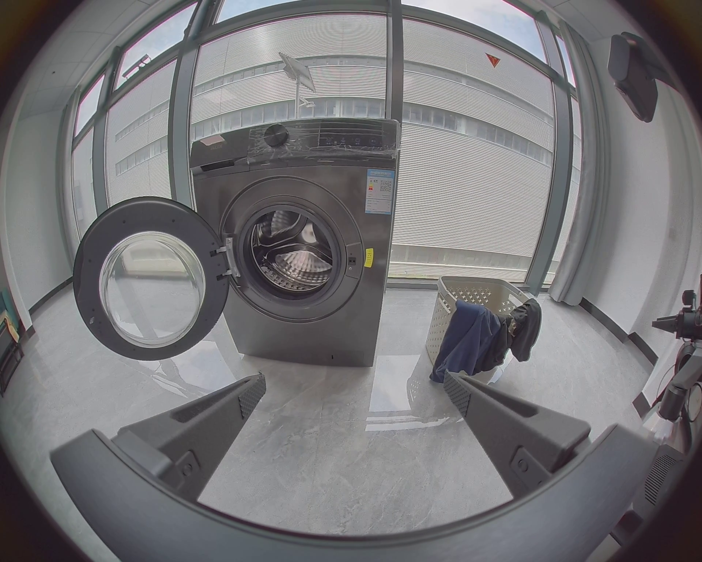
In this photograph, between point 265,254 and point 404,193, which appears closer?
point 265,254

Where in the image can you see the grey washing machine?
(307, 249)

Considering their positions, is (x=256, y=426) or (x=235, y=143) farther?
(x=256, y=426)

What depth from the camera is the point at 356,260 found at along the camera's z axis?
527 mm

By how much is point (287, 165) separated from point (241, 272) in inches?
13.97

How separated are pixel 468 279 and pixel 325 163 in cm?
72.1

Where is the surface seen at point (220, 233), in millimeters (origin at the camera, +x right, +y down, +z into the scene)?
(-397, -145, 503)

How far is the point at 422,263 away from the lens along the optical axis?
1375 mm

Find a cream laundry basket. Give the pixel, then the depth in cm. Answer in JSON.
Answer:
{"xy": [476, 293], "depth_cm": 77.3}

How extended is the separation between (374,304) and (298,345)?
337 mm

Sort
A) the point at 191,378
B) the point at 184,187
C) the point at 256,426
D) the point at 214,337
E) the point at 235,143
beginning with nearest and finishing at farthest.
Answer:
the point at 235,143, the point at 256,426, the point at 191,378, the point at 214,337, the point at 184,187

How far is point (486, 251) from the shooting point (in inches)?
51.95

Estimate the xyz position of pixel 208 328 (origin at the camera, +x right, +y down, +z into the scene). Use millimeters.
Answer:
(-450, 151, 512)

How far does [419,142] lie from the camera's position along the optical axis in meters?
1.00

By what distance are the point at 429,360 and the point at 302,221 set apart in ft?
2.49

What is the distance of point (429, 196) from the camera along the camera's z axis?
1154 millimetres

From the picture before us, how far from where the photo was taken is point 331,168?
415 mm

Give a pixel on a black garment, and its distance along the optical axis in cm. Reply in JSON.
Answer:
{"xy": [523, 329], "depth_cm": 51.9}

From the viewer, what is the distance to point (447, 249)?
132.2 centimetres

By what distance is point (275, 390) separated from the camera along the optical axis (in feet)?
2.04

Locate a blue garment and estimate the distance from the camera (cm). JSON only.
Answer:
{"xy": [469, 345], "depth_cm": 51.7}
